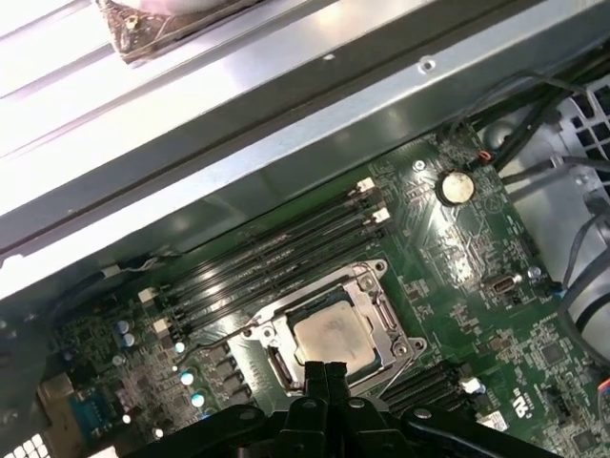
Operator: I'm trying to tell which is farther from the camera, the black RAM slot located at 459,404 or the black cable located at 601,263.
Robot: black RAM slot
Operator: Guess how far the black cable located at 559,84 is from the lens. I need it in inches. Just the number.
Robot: 9.0
